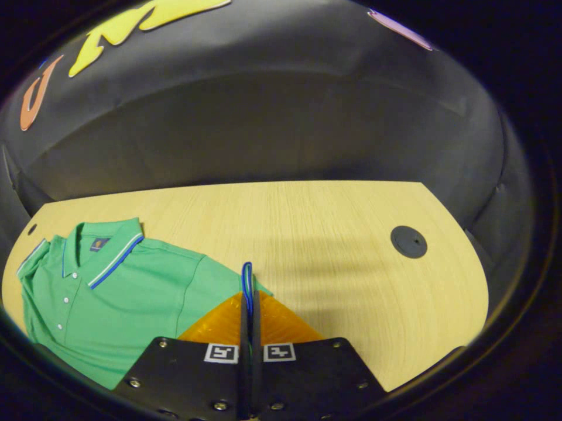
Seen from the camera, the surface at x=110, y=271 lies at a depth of 139 millimeters.
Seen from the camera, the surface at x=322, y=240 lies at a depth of 196 millimeters.
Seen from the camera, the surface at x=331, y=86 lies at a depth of 181 millimeters.
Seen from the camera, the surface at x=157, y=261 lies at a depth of 164 millimeters.
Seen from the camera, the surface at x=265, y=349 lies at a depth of 59 millimeters.
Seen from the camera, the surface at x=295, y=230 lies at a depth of 207 millimeters.
